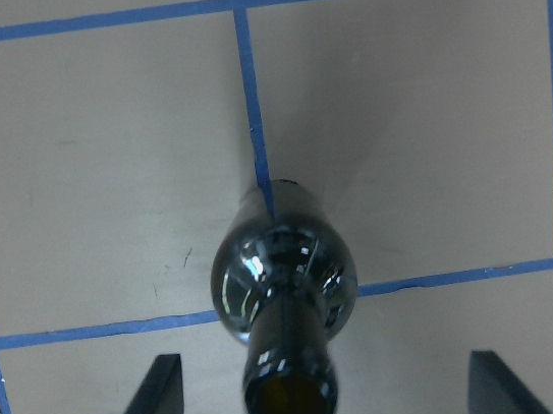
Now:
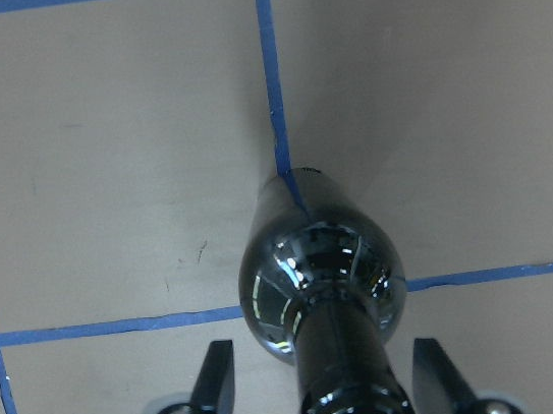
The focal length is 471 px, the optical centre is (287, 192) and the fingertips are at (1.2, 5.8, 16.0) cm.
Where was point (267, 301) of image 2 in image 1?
[234, 296]
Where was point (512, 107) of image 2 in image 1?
[472, 123]
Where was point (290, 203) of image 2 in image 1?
[261, 210]
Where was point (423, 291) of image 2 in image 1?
[393, 293]
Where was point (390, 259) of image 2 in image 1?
[343, 259]
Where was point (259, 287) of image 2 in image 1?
[227, 283]
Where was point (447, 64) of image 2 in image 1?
[411, 84]
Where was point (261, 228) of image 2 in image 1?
[231, 231]
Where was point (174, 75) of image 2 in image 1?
[162, 96]
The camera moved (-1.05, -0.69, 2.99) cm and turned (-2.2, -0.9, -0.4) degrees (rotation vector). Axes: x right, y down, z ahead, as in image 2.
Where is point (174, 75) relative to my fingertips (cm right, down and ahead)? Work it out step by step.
In image 1: (162, 96)
Lens distortion: small
Corrected for the turn = (162, 96) rotated by (2.2, 0.9, 0.4) degrees = (170, 77)
Parallax in x = 170 - 174 = -4 px, too small to triangulate
Depth by eye: about 32.7 cm
Right of the camera = (x - centre x) * depth / focal length = (174 - 287) * 32.7 / 471 = -7.8 cm
Down from the camera = (y - centre y) * depth / focal length = (75 - 192) * 32.7 / 471 = -8.1 cm
From the fingertips = (right, down, depth) - fingertips = (-7.8, -8.1, 32.7) - (1.2, 5.8, 16.0) = (-9.0, -13.9, 16.7) cm
Between the fingers? no
